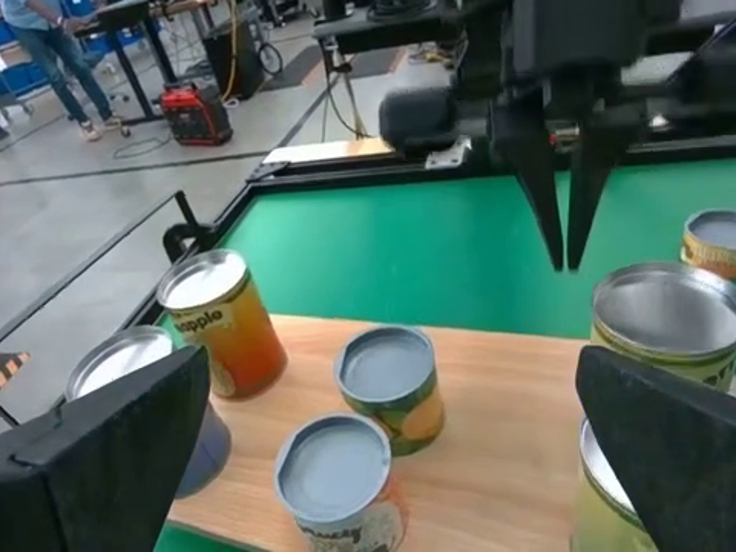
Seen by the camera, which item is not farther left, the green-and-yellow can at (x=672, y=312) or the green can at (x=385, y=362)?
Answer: The green-and-yellow can
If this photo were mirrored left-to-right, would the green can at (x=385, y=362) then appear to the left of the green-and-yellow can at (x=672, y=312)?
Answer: No
